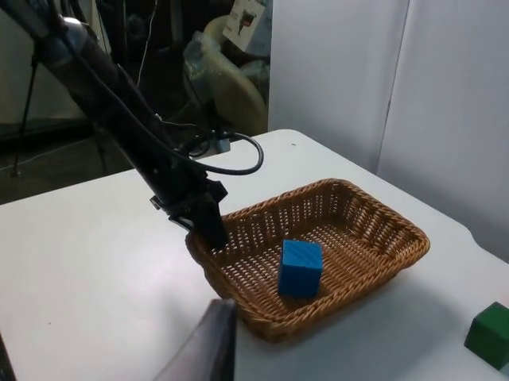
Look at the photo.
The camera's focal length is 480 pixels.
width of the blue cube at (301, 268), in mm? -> 54
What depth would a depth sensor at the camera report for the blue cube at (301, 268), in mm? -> 616
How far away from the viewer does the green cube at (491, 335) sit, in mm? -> 576
